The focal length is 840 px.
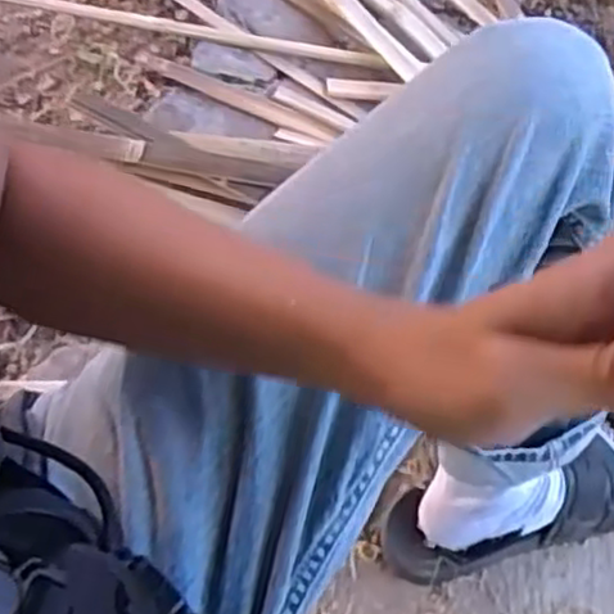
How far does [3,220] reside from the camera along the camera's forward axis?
0.40 m

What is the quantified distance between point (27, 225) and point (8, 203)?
0.044 feet

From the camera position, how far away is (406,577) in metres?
0.79

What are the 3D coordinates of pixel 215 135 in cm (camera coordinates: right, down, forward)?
(-9.9, -18.5, 90.6)

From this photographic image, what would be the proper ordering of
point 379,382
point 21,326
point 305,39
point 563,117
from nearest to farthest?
point 379,382, point 563,117, point 21,326, point 305,39

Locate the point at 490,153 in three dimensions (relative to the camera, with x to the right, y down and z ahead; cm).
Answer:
(9.2, -7.7, 41.3)

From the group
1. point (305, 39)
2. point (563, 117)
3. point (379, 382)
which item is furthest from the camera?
point (305, 39)

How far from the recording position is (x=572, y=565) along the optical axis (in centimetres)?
80.8

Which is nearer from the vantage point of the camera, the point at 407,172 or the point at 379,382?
the point at 379,382

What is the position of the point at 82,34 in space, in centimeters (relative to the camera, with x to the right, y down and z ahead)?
(-27.3, -33.2, 101.8)

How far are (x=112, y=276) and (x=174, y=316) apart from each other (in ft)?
0.11

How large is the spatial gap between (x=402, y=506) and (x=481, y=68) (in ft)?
1.62

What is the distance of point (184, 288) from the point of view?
0.37 meters

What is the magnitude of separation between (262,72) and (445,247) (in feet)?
2.02

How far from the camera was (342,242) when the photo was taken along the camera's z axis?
0.43 m

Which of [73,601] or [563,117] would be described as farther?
[563,117]

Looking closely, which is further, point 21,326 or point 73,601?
point 21,326

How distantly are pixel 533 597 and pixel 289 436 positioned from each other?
46.8 centimetres

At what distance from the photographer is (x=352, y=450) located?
1.391 feet

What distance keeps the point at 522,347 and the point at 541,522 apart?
0.54 metres

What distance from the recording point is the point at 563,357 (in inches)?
10.09

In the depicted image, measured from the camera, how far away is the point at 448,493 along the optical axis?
742mm

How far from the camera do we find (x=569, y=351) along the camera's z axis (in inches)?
10.10
